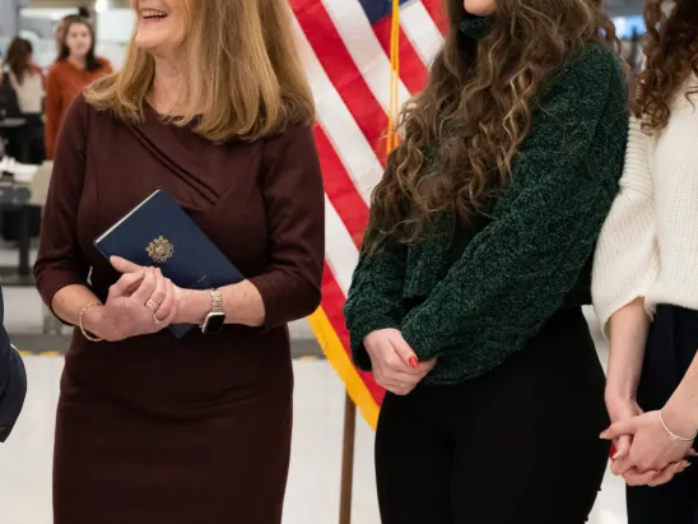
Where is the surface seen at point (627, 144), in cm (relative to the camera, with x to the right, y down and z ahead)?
(41, -17, 240)

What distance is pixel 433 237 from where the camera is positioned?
2434 mm

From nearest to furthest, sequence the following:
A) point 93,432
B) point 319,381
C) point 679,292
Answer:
point 679,292 → point 93,432 → point 319,381

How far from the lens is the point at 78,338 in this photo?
2.71 metres

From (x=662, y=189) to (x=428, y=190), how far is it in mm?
341

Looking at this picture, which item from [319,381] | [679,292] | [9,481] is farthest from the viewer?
[319,381]

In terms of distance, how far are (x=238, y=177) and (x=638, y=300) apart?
2.39 ft

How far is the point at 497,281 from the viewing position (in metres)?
2.32

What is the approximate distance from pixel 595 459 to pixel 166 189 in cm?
83

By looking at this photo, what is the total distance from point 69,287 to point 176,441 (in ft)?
1.04

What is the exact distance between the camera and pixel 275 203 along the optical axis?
269cm

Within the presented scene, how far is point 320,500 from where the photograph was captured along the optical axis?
18.6 ft

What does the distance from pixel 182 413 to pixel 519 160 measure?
720mm

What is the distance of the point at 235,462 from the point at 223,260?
0.35 m

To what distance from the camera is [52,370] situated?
7.88 meters

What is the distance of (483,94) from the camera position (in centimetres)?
243

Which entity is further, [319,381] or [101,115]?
[319,381]

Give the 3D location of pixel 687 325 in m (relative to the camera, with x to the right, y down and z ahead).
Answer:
(0.46, 0.09, 2.25)

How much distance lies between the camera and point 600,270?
7.71ft

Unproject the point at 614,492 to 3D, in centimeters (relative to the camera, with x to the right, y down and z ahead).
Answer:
(99, 87, 608)

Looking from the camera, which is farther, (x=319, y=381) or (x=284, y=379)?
(x=319, y=381)

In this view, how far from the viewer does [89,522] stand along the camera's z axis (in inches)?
106

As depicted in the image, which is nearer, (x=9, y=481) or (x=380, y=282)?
(x=380, y=282)
